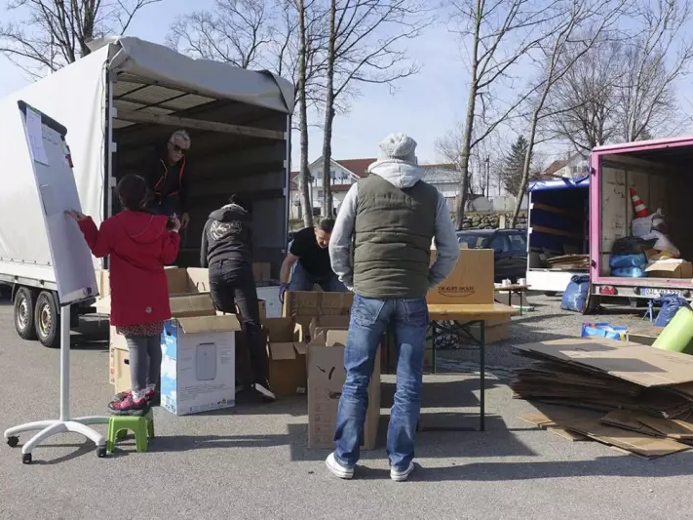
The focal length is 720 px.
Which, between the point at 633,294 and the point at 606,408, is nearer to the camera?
the point at 606,408

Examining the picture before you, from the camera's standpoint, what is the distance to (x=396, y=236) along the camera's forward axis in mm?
3876

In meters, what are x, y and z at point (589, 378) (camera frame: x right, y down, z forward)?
(1.75, 0.85, 5.20)

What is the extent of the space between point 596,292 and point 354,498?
789 cm

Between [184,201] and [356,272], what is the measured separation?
16.4 ft

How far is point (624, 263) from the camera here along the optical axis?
34.9 feet

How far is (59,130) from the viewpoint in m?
4.72

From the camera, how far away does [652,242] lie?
10.9 metres

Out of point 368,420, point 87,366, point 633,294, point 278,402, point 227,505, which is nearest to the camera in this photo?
point 227,505

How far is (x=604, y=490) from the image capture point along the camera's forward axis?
3.81 m

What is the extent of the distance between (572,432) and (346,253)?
2071mm

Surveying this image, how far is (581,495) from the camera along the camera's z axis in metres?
3.74

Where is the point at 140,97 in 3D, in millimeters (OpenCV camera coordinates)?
(-2553, -2020, 8951)

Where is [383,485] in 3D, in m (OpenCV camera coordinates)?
(0.20, 1.20, 3.85)

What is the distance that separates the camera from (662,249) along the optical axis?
1075cm

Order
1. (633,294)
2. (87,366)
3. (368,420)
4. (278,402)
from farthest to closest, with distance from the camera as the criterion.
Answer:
(633,294)
(87,366)
(278,402)
(368,420)

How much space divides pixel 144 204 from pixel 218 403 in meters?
1.66

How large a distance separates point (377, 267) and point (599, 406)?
230 centimetres

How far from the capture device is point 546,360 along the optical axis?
5.54 metres

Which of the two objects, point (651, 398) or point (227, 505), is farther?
point (651, 398)

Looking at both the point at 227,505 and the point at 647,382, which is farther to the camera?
the point at 647,382

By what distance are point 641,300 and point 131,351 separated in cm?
926

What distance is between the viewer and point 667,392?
5042 mm
